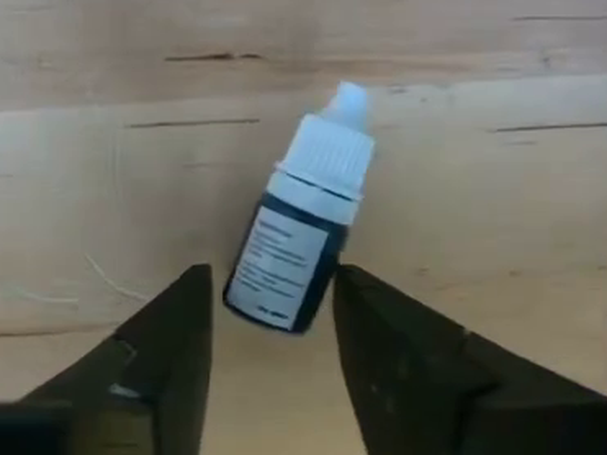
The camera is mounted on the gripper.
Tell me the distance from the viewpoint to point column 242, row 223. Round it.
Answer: ~11 cm.
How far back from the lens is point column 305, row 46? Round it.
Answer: ~11 cm.
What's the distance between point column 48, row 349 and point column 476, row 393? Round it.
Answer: ~8 cm.
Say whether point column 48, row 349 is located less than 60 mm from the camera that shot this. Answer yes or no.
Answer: No.
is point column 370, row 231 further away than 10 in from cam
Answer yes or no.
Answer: No.
